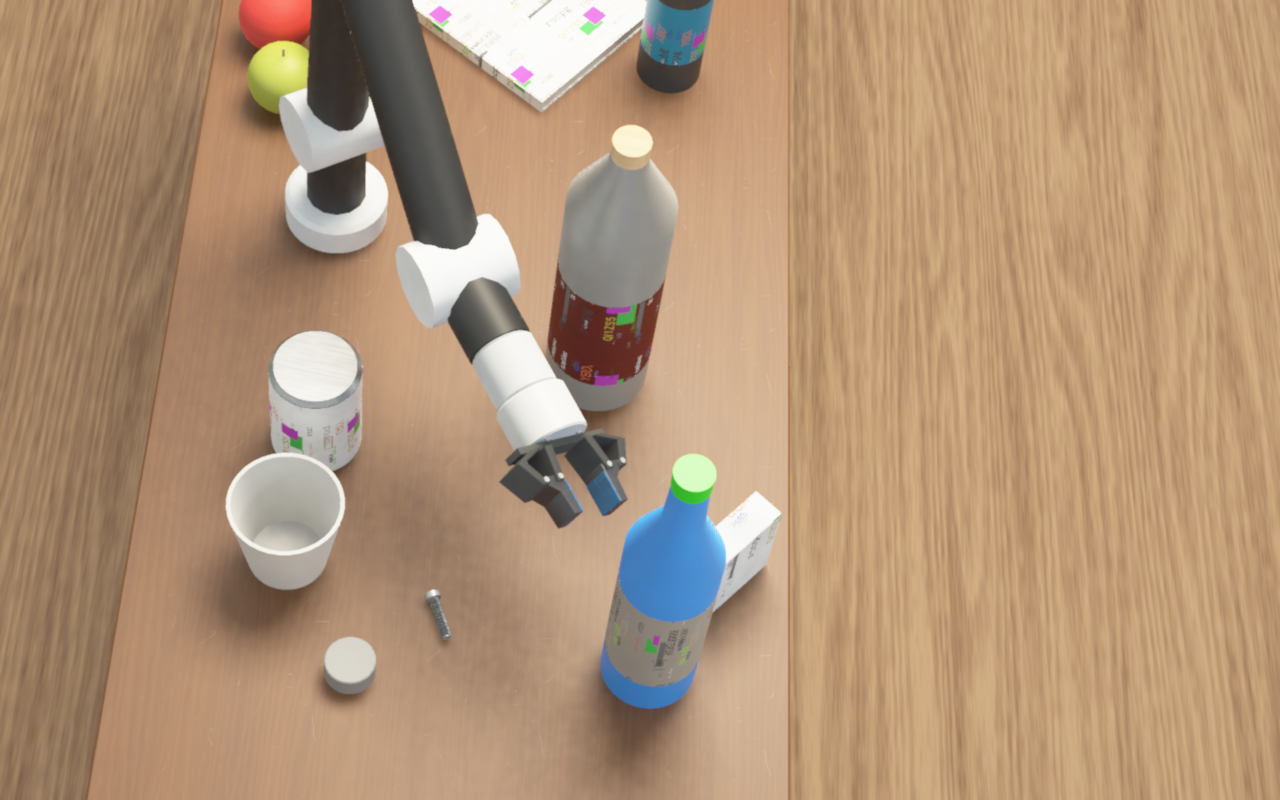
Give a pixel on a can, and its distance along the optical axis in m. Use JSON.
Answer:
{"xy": [316, 397], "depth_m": 1.866}

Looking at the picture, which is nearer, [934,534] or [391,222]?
[391,222]

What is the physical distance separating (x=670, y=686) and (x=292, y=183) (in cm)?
56.9

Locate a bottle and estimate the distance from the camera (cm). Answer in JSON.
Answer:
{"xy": [611, 273], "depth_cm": 184.7}

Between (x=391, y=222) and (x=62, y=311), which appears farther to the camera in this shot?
(x=62, y=311)

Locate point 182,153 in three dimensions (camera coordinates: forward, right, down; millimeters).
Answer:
(3165, -608, -328)

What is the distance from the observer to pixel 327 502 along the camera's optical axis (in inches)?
74.14

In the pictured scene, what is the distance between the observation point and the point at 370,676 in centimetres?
184.5

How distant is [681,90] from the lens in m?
2.212

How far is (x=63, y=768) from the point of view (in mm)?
2687

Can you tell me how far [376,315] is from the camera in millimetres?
2045

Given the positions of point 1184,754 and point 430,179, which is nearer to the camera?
point 430,179

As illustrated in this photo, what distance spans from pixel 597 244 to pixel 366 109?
264 millimetres

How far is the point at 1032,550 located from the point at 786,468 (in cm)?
104.4

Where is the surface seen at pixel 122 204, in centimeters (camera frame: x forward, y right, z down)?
(311.0, -67.6, -25.6)

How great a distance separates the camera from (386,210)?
6.837 feet

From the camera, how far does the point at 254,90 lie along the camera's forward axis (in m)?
2.118

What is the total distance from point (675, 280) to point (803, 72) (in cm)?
132.1

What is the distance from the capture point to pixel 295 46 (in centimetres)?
212.2
